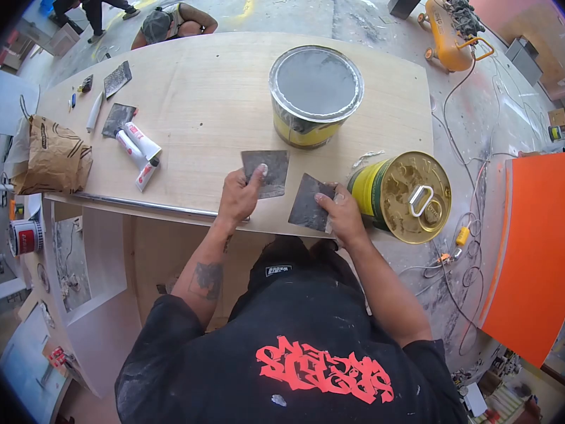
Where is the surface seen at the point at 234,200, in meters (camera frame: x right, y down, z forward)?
(-0.085, -0.020, 0.377)

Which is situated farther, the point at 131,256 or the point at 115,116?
the point at 131,256

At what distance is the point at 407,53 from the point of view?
4.189 feet

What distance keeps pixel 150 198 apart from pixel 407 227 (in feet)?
2.01

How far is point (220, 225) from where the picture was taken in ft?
1.21

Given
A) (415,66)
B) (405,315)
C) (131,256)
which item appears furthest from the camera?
(131,256)

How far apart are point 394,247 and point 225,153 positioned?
4.429ft

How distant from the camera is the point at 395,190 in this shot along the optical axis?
32.7 centimetres

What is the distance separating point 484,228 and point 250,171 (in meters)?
2.31

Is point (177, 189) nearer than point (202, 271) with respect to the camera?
No

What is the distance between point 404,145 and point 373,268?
1.243 feet

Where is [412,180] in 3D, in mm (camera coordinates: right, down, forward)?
(227, -54, 327)

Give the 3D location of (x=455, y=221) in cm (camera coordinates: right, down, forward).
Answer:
(148.1, 8.4, 143.1)

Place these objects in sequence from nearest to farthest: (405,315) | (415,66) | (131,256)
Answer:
1. (405,315)
2. (415,66)
3. (131,256)

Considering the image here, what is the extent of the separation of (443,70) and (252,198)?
2.20 meters

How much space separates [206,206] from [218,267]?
209mm

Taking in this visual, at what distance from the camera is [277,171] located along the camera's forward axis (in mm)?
439

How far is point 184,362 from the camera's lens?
0.553ft

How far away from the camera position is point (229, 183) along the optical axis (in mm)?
385

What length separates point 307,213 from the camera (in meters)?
0.46

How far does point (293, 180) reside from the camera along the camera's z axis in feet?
1.70

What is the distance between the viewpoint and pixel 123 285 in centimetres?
120.8
